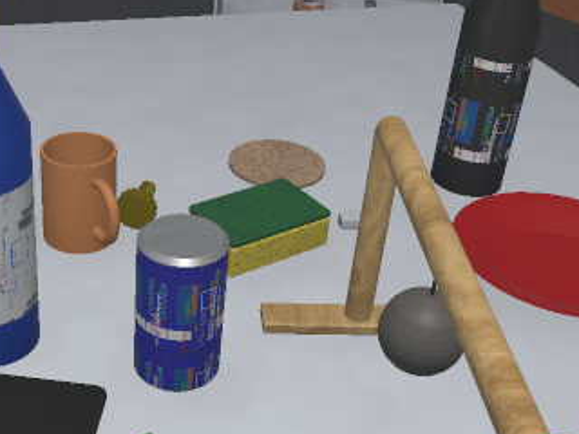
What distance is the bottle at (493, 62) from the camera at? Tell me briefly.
948 mm or so.
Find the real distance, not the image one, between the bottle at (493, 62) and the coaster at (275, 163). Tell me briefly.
They're about 246 mm apart.
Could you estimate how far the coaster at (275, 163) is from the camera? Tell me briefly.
I'd estimate 1036 mm.
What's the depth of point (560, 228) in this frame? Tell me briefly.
I'd say 976 mm.
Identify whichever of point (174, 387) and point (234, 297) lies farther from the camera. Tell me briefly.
I'd go with point (234, 297).
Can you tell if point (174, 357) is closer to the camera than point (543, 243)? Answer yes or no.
Yes.
